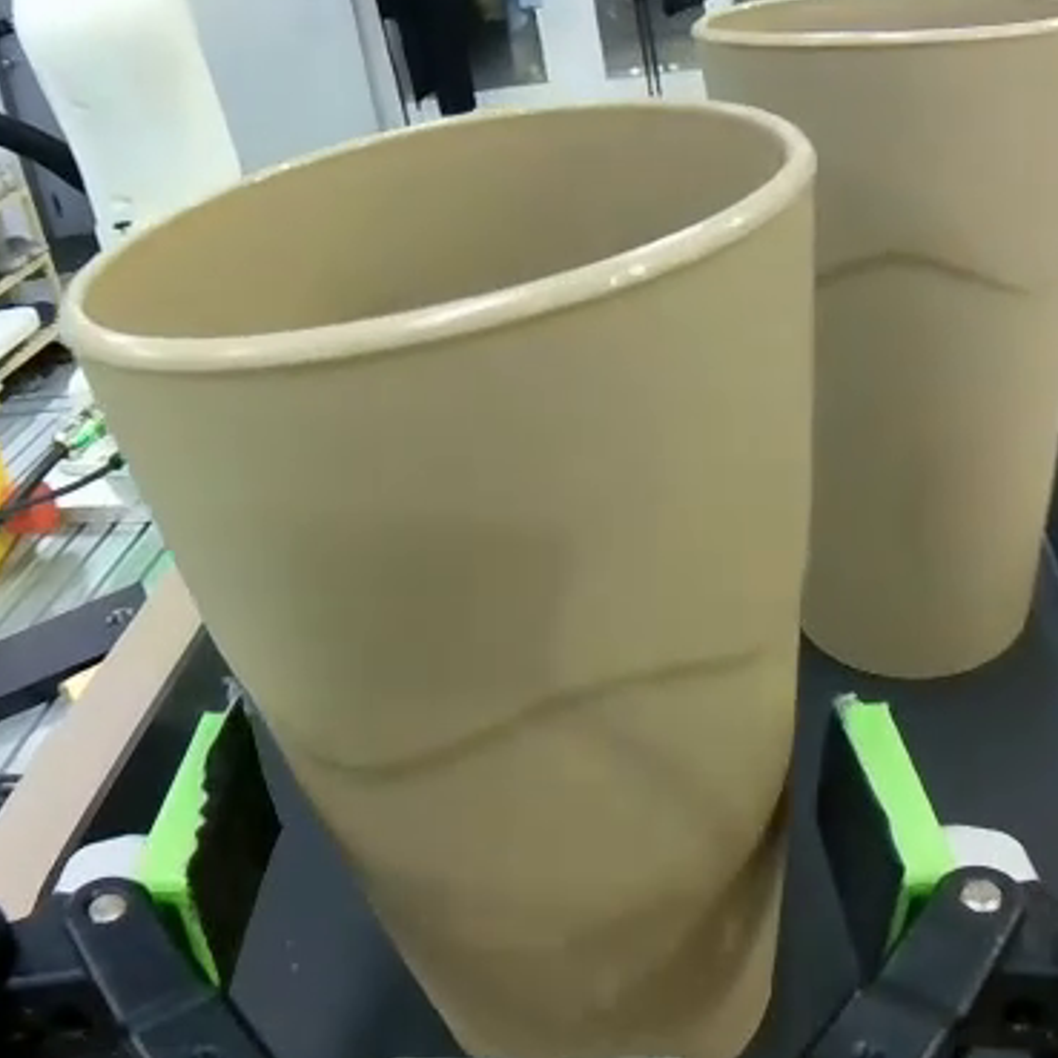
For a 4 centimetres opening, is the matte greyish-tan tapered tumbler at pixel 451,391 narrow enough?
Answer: No.
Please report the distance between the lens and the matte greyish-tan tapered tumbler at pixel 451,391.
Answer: 8.2 centimetres.
